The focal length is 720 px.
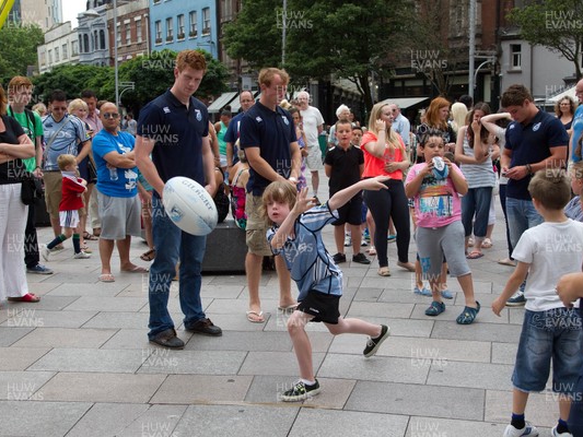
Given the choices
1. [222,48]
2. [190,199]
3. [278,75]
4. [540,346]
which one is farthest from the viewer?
[222,48]

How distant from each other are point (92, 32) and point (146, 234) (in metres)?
70.5

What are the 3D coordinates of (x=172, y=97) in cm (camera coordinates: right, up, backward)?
(-90, 91, -542)

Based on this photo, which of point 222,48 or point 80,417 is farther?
point 222,48

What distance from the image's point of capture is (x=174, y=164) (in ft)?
17.9

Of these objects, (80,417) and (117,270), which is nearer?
(80,417)

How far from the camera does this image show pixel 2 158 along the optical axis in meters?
6.42

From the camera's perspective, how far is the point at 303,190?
4191 mm

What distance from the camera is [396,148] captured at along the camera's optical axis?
308 inches

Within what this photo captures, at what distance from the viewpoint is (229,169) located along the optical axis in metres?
10.1

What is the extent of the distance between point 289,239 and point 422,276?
2750 mm

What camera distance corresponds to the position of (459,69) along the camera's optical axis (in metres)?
37.5

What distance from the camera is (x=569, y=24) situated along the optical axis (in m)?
27.5

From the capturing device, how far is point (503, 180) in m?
8.89

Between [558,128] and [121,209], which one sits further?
[121,209]

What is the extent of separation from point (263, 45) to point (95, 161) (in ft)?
108

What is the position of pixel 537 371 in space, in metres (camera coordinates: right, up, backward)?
(1.30, -0.81, -3.78)

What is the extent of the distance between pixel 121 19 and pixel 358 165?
6410cm

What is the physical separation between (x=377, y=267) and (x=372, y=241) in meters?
0.95

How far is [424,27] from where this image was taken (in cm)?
3434

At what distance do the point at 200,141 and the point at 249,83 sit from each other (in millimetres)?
22112

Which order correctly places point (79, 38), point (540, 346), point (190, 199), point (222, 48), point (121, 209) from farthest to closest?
point (79, 38) → point (222, 48) → point (121, 209) → point (190, 199) → point (540, 346)

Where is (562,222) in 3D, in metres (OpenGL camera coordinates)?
(1.53, -0.02, -4.02)
